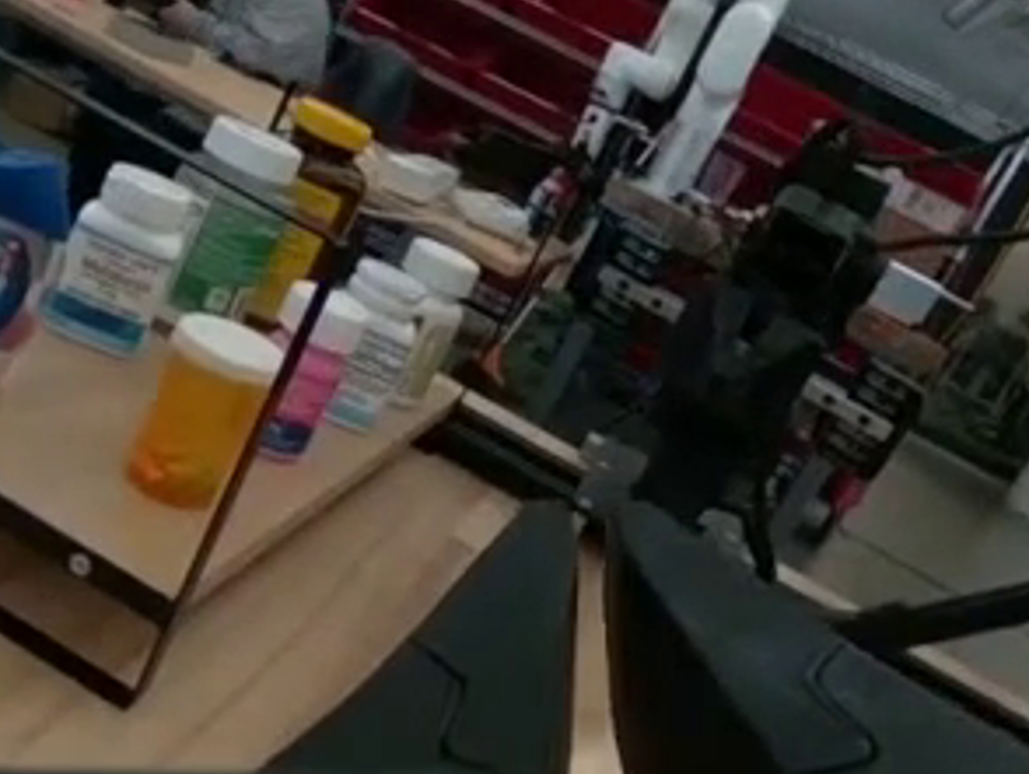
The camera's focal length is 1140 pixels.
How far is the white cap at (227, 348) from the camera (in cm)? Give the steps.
Real size ≈ 4.1 cm
Edge pixels: (177, 323), (274, 371)
Apparent size = sqrt((274 - 177)^2 + (371 - 323)^2) = 108 px
Distance from the camera = focal length * real size / apparent size = 1140 * 4.1 / 108 = 43.3 cm
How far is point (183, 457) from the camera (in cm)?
43.4
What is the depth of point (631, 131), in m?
2.475
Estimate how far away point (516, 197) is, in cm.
290.2
